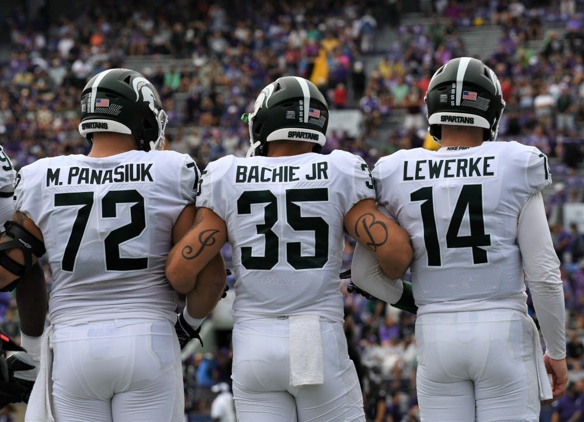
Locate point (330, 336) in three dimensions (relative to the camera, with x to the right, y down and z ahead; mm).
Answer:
(183, 602, 9187)

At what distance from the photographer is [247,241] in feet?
30.8

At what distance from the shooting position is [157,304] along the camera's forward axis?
9.45m

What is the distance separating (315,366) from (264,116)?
158 cm

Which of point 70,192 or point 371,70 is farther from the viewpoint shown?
point 371,70

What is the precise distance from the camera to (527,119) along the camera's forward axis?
44.7 meters

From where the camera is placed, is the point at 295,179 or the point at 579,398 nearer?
the point at 295,179

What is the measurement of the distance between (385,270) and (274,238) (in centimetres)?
69

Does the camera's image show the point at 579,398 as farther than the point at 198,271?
Yes

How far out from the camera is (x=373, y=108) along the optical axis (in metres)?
50.3

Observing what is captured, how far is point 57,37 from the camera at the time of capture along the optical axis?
64.6m

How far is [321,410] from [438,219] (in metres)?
1.11

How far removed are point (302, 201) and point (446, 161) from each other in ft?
2.51

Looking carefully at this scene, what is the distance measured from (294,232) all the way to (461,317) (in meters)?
0.90

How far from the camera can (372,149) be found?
46.7 meters

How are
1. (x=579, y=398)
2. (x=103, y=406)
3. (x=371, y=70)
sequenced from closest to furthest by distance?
1. (x=103, y=406)
2. (x=579, y=398)
3. (x=371, y=70)

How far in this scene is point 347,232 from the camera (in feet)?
31.5

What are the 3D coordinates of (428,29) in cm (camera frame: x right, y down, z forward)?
(401, -534, 5637)

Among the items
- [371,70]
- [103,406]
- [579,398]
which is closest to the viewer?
[103,406]

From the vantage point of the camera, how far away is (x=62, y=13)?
6762 cm

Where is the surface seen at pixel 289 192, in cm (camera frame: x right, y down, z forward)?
(-1, -9, 931)

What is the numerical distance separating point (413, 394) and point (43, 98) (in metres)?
30.1

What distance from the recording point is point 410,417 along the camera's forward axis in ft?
84.2
